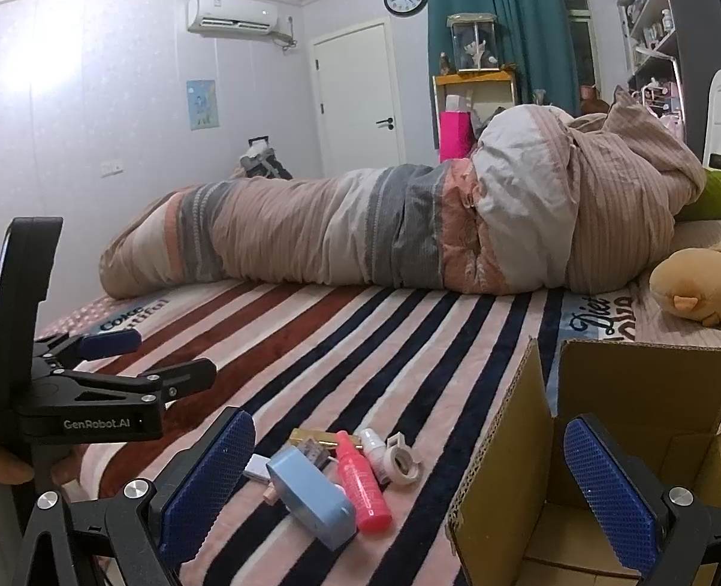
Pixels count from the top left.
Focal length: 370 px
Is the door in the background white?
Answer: Yes, it's white.
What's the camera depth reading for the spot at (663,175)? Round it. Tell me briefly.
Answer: Depth: 47 centimeters.
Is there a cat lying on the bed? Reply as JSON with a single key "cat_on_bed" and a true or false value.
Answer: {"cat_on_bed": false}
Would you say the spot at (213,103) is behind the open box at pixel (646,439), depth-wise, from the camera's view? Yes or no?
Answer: yes
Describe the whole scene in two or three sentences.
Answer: A bedroom is seen from above a bed with a striped cover, with a long rolled-up quilt lying across the far side. Gripper jaws with blue pads reach in from the edges, near a small pile of items and a cardboard container. Behind the bed are a pale wall, a door, a curtain and some shelves.
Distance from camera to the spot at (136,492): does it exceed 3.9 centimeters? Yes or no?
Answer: yes
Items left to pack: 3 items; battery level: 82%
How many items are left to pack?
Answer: 3 items
